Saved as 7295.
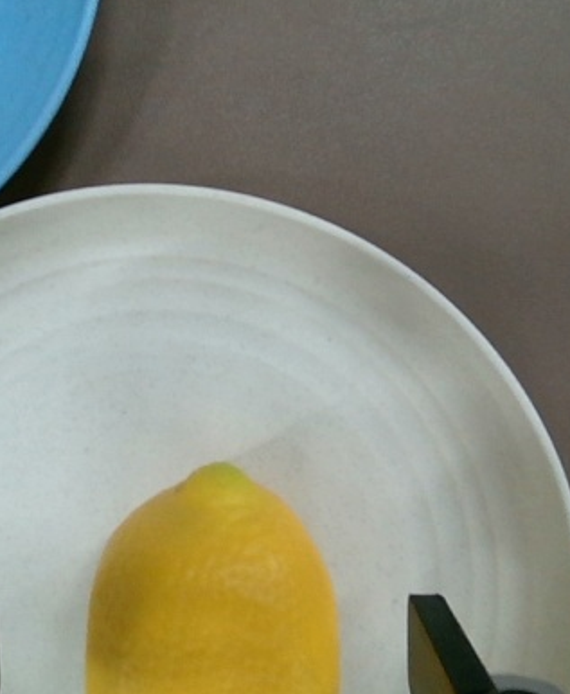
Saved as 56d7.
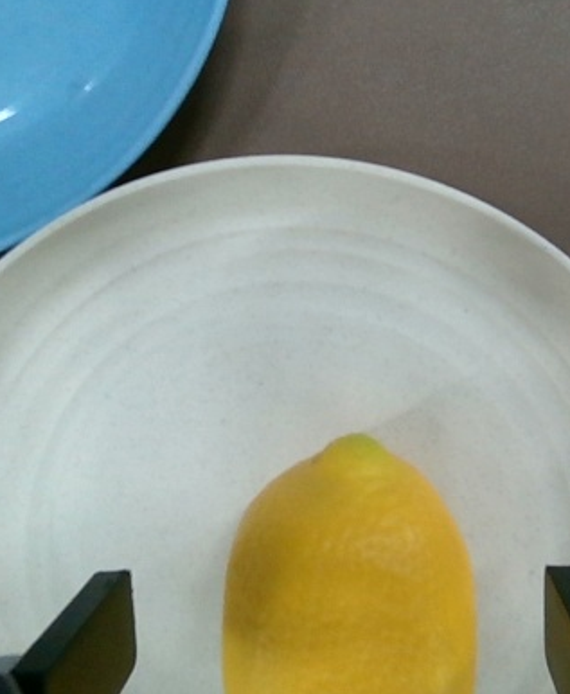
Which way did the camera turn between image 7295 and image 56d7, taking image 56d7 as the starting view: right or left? right
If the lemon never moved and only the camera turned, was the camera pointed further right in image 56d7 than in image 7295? no
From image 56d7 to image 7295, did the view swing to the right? yes
